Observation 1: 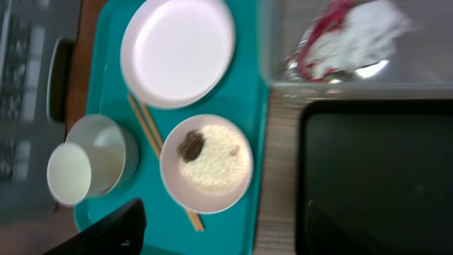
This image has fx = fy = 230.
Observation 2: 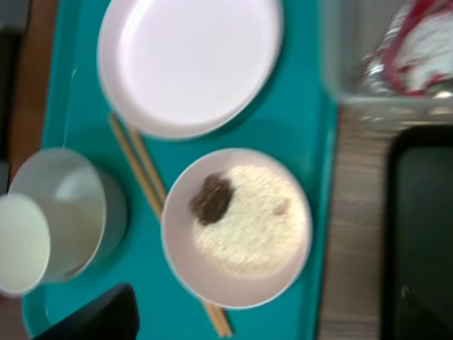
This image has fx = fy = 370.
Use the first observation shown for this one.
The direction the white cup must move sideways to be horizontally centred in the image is right.
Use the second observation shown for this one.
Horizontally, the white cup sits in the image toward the left.
